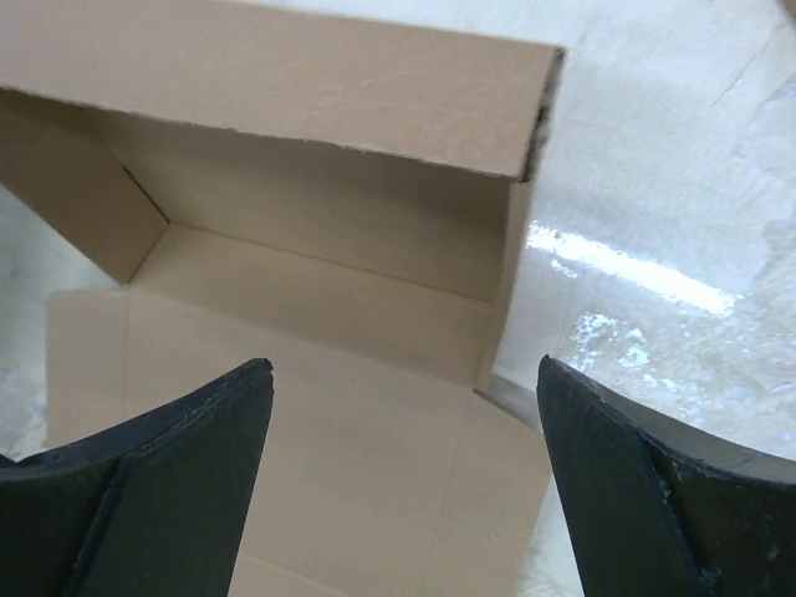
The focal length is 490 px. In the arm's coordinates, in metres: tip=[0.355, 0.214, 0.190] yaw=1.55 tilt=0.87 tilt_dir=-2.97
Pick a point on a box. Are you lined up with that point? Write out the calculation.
Box: pixel (302, 185)
Spot straight below the gripper: (467, 326)
Offset right in the image ≈ -0.081 m
Offset up in the image ≈ 0.080 m
Image right, in the arm's axes = (cos(yaw), sin(yaw)) = (cos(1.55), sin(1.55)) = (0.021, 1.000)
Image up, in the arm's axes = (-sin(yaw), cos(yaw)) = (-1.000, 0.021)
Move = offset right × image right + offset up × image up = -0.081 × (0.021, 1.000) + 0.080 × (-1.000, 0.021) = (-0.082, -0.079) m
New position = tip + move = (0.355, 0.214) + (-0.082, -0.079) = (0.273, 0.135) m
Length of the move = √((-0.082)² + (-0.079)²) = 0.114 m
Lined up (within 0.02 m)? 0.114 ≥ 0.02, so no
